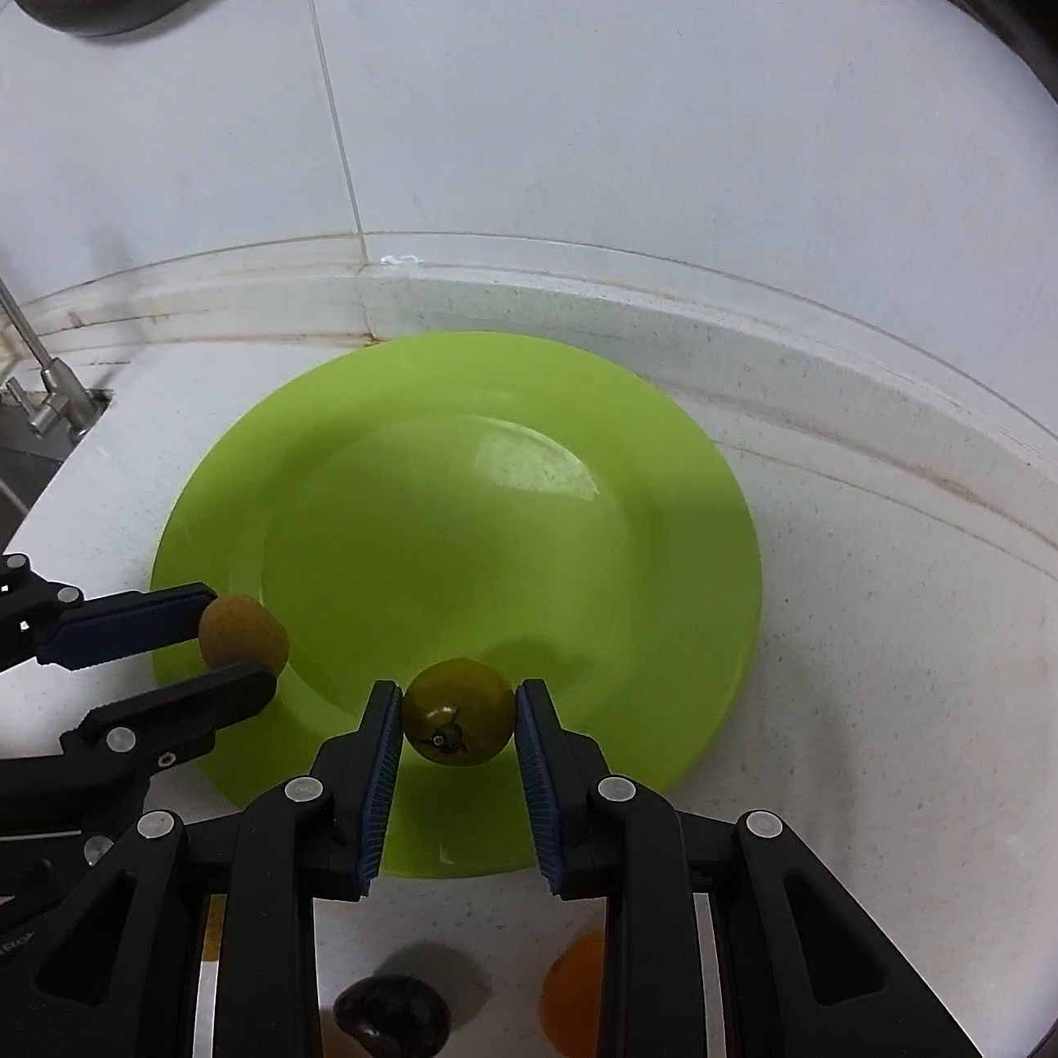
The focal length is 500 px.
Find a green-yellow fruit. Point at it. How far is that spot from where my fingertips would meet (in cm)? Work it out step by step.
Where the fingertips would meet: pixel (462, 697), depth ≈ 12.9 cm
Green-yellow fruit: pixel (458, 711), depth ≈ 11.1 cm
Ahead = object depth - fingertip depth = 11.1 - 12.9 = -1.8 cm
Right of the fingertips ≈ -0.1 cm
Down from the fingertips ≈ -0.2 cm
Total distance = √(ahead² + right² + down²) = √((-1.8)² + (-0.1)² + (-0.2)²) = 1.8 cm
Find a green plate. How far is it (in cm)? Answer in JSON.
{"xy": [614, 456], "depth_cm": 18.4}
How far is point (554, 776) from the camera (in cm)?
8.2
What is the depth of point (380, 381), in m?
0.21
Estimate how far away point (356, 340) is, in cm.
26.0
